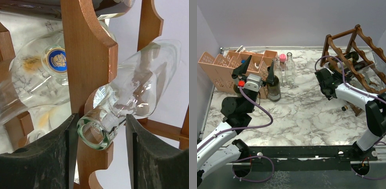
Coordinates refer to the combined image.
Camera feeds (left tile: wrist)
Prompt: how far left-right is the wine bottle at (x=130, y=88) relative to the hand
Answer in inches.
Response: Laterally, the wine bottle at (x=130, y=88) lies away from the gripper tips by 1.0in right.

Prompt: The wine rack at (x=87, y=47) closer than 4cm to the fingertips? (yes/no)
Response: no

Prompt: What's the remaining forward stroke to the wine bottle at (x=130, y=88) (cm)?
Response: Measured along the approach axis, the fingertips are short of the wine bottle at (x=130, y=88) by 3.3cm.

